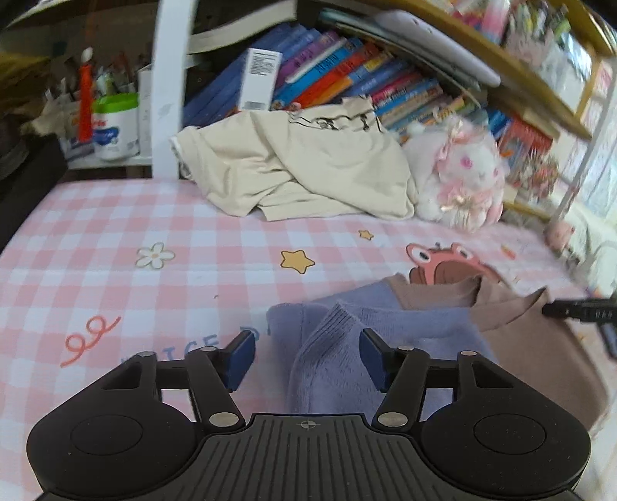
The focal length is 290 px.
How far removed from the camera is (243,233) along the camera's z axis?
0.988 ft

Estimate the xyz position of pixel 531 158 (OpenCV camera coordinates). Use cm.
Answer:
(54.7, -26.5, 51.4)

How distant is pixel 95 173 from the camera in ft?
1.134

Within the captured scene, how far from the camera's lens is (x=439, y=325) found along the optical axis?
0.220 meters

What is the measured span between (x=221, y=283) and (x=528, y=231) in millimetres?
710

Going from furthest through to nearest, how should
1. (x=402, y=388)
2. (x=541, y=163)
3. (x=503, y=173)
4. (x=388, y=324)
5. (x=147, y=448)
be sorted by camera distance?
(x=541, y=163), (x=503, y=173), (x=388, y=324), (x=402, y=388), (x=147, y=448)

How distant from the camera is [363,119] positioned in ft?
1.306

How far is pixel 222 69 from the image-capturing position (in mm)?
360

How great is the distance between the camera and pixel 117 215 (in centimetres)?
27.7

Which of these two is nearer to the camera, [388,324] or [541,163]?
[388,324]

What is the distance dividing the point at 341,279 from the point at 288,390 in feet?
0.452

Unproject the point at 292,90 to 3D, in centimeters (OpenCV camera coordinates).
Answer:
(-2.5, -26.9, 38.3)

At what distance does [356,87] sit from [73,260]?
458 millimetres

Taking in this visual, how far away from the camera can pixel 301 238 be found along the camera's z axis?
31.8 cm

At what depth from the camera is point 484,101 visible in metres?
0.494

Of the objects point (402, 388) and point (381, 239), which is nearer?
point (402, 388)

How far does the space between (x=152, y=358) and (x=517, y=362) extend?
0.999ft

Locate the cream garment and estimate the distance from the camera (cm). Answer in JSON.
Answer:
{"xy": [293, 170], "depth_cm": 34.9}

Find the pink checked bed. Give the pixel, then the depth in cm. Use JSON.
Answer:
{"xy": [154, 224], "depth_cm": 28.1}
